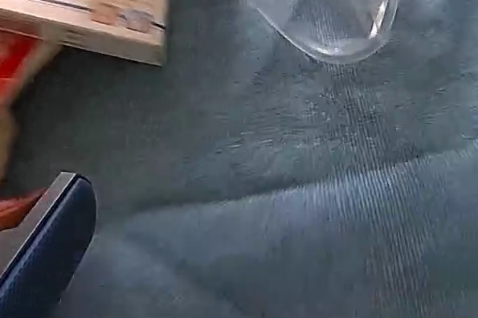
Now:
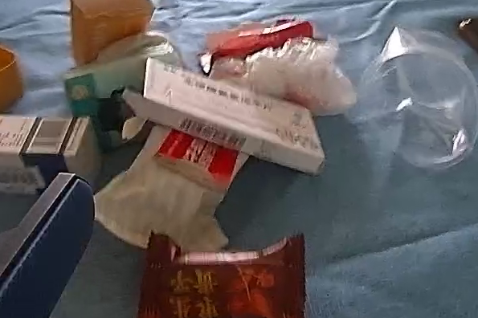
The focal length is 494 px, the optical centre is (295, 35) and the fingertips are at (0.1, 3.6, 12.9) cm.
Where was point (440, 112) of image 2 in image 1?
out of view
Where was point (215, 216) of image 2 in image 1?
[21, 128]
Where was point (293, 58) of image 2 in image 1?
out of view
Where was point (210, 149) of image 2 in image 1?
[6, 41]
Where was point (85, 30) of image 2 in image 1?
out of view
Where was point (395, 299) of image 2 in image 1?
[203, 294]
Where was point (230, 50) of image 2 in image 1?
out of view
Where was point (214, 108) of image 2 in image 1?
out of view
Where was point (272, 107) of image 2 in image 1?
out of view
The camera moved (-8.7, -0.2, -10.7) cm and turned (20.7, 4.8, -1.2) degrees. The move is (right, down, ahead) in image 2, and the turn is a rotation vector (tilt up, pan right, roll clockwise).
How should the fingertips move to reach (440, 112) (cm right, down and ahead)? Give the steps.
Match in image 1: out of view, so can't triangulate
Depth ≈ 33.2 cm
Right of the camera ≈ 10.1 cm
Down from the camera ≈ 5.4 cm
From the fingertips = (right, down, depth) − fingertips = (10.1, 5.4, 33.2) − (0.1, 3.6, 12.9) = (10.0, 1.8, 20.3) cm
Is that point where the fingertips would close? no
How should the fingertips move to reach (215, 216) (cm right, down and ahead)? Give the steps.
Match in image 1: (21, 128)
Lens distortion: too large to triangulate
Depth ≈ 25.5 cm
Right of the camera ≈ -4.4 cm
Down from the camera ≈ 9.9 cm
From the fingertips = (right, down, depth) − fingertips = (-4.4, 9.9, 25.5) − (0.1, 3.6, 12.9) = (-4.5, 6.3, 12.6) cm
Is that point where the fingertips would close? no
